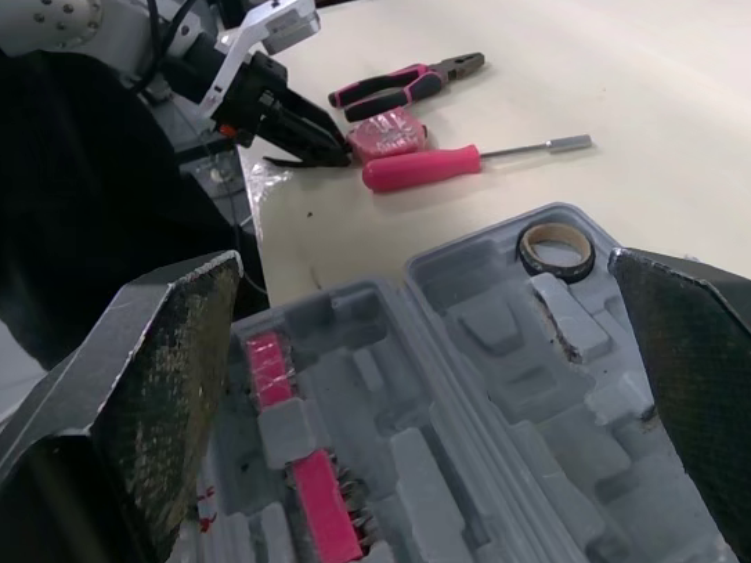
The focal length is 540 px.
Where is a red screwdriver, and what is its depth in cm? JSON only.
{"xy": [403, 172], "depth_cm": 39.3}
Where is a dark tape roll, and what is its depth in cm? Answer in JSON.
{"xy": [556, 231], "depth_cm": 32.5}
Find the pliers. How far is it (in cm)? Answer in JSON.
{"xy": [411, 83], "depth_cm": 49.3}
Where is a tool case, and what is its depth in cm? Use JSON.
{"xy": [476, 397], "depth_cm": 24.7}
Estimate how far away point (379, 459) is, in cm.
23.8
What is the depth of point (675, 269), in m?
0.081
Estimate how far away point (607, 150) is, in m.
0.407
